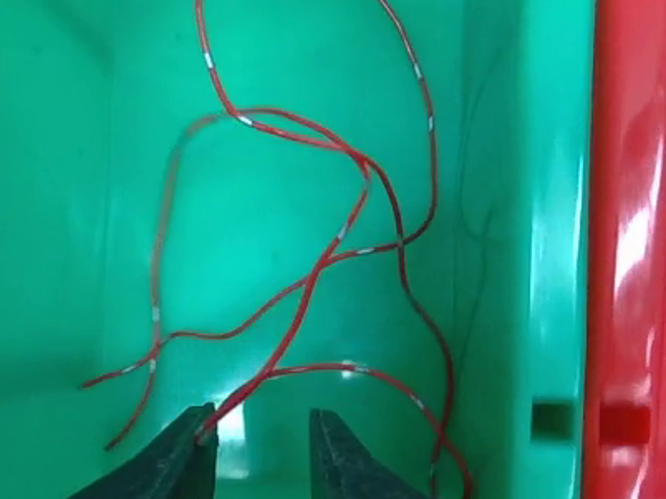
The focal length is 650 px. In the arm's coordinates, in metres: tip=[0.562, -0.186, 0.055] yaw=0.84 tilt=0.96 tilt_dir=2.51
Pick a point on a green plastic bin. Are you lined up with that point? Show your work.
Green plastic bin: at (43, 78)
Spot straight below the gripper: (279, 414)
Gap right in the picture ≈ -0.045 m
Gap up in the picture ≈ 0.075 m
Picture right, in the arm's axes = (cos(yaw), sin(yaw)) = (cos(0.84), sin(0.84)) = (0.667, 0.745)
Picture up, in the arm's axes = (-sin(yaw), cos(yaw)) = (-0.745, 0.667)
Move = gap right · picture right + gap up · picture up = -0.045 · (0.667, 0.745) + 0.075 · (-0.745, 0.667) = (-0.086, 0.017) m
Goal = tip + move = (0.562, -0.186) + (-0.086, 0.017) = (0.476, -0.169) m
Length of the move = √((-0.086)² + 0.017²) = 0.088 m
Lined up (within 0.02 m)? 0.088 ≥ 0.02, so no
